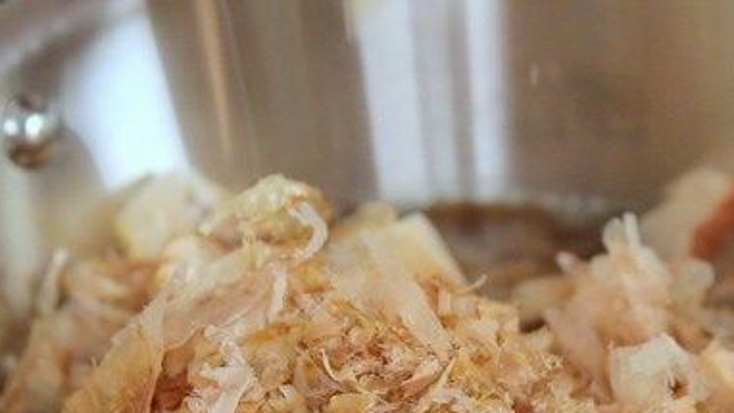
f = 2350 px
Can you measure the metal rivet at pixel (29, 129) to the spot at pixel (585, 31)?
9.8 cm.
If you measured straight from the spot at pixel (513, 233) to the spot at pixel (636, 45) with a ruler, what would you get?
4.0 cm.
Check: the metal rivet at pixel (29, 129) nearer than 70 cm to camera?
Yes.
please estimate depth for the spot at pixel (636, 45)
41.2 cm.
Report the depth value at the spot at pixel (477, 45).
41.4 cm.
Estimate the distance from the camera to the spot at pixel (513, 233).
42.2 cm.
